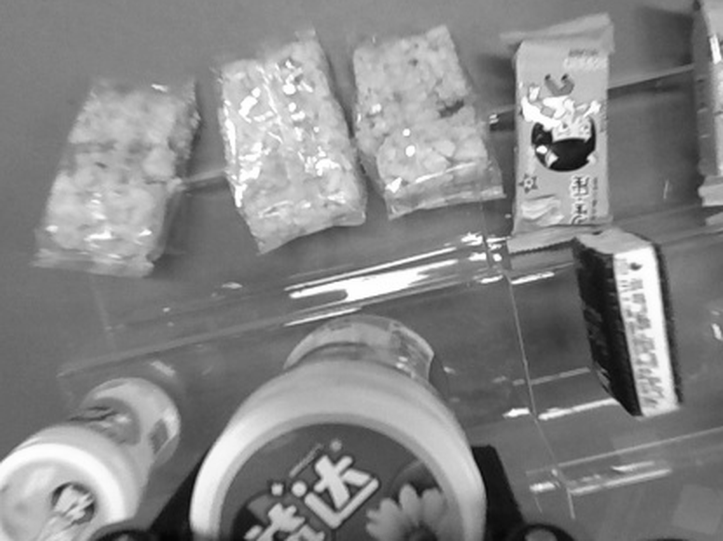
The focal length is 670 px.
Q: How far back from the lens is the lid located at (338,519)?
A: 12.4cm
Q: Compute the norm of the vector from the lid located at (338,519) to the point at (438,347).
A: 30.2cm
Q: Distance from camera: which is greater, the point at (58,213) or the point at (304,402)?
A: The point at (58,213)
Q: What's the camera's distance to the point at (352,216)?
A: 36.1cm
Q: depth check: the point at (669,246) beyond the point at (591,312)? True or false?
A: True
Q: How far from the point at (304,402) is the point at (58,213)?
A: 29.6cm
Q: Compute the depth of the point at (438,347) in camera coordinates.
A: 42.1cm
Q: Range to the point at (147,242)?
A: 36.8cm
